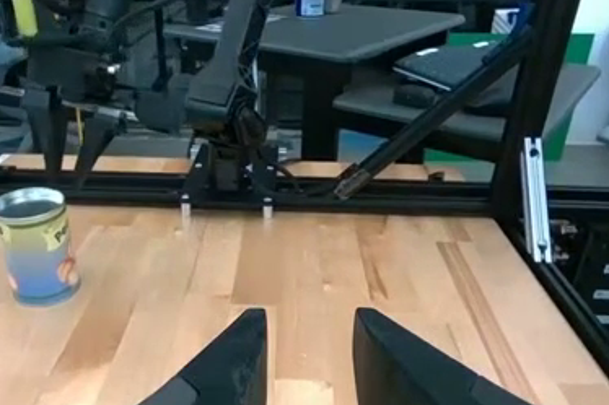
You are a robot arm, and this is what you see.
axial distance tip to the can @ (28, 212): 0.374 meters.
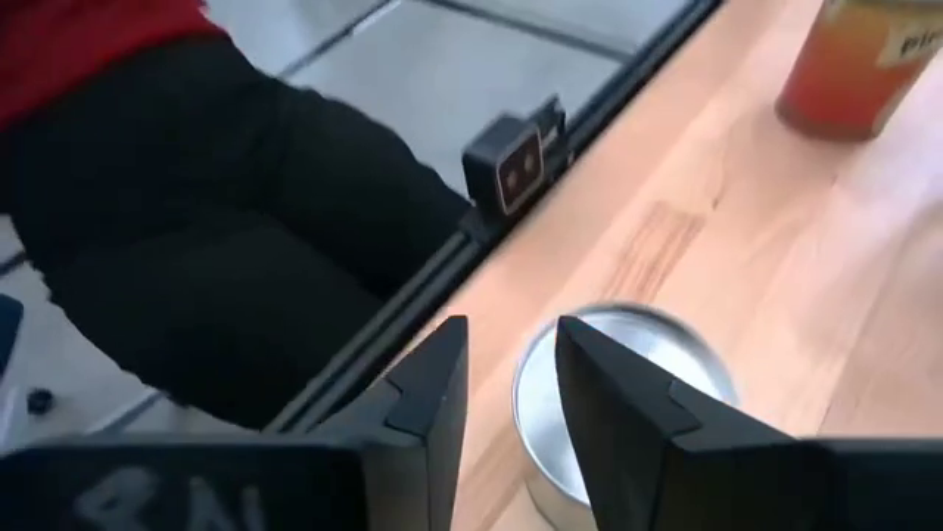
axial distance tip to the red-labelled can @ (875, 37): 0.193 meters.
